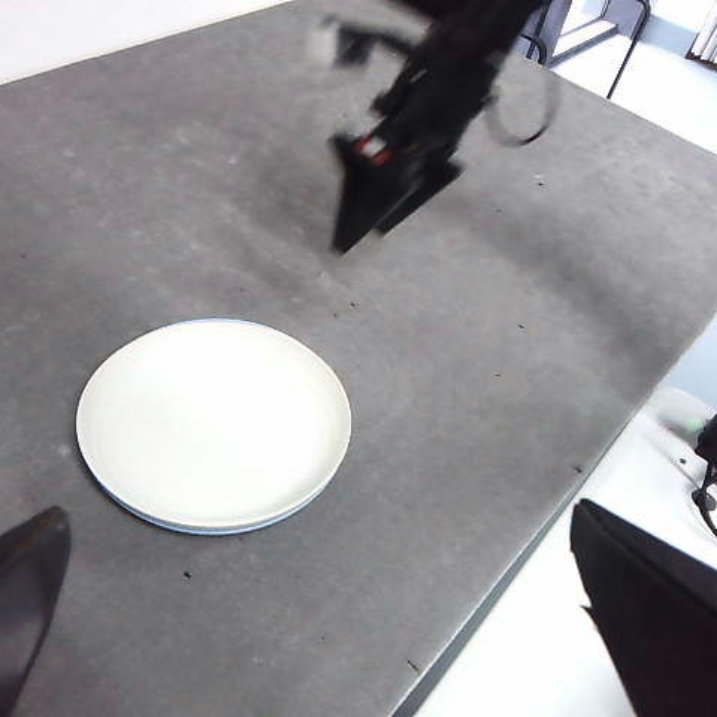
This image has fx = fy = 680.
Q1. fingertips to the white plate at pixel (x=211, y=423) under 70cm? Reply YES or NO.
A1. YES

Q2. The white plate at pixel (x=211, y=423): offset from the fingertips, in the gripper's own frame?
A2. left 8.9cm, then down 16.3cm, then forward 37.7cm

